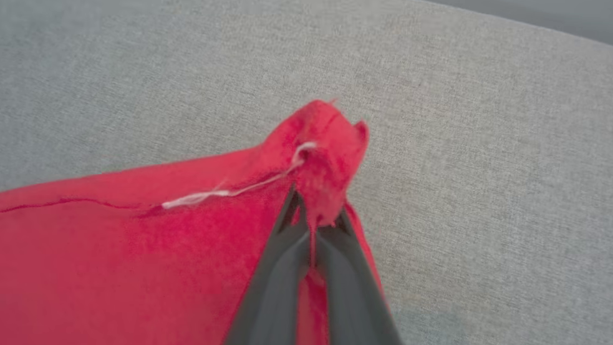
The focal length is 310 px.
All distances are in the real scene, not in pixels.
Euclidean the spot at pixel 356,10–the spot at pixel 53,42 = 0.256 m
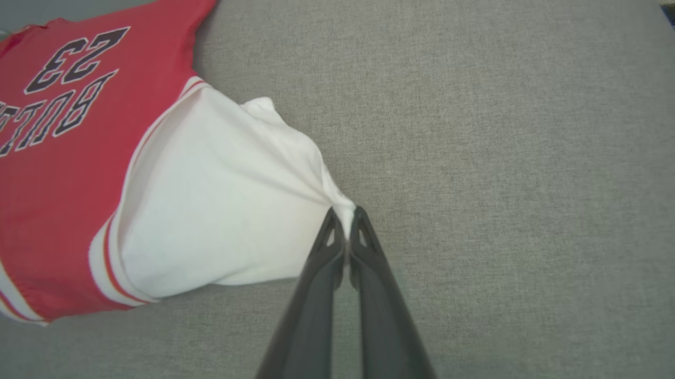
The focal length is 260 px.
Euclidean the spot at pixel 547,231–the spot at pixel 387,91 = 0.135 m
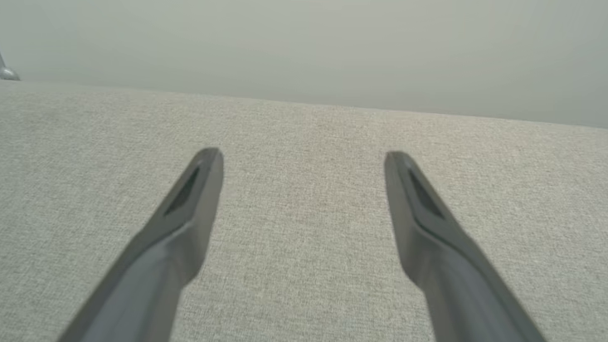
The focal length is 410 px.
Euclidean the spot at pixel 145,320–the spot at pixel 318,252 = 0.224 m
